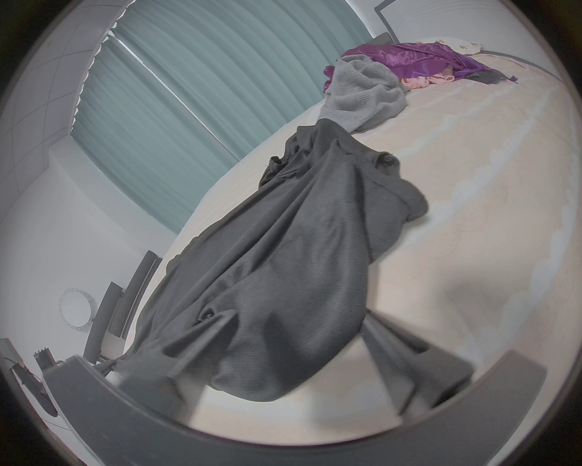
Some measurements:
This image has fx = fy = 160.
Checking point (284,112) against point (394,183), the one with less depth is point (394,183).
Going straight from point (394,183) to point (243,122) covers 1536 millimeters.
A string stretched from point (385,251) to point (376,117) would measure 210 millimeters.
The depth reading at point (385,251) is 91 millimeters.
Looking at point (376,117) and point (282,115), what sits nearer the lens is point (376,117).
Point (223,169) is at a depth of 1504 millimeters.
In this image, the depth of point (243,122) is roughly 1198 millimeters.
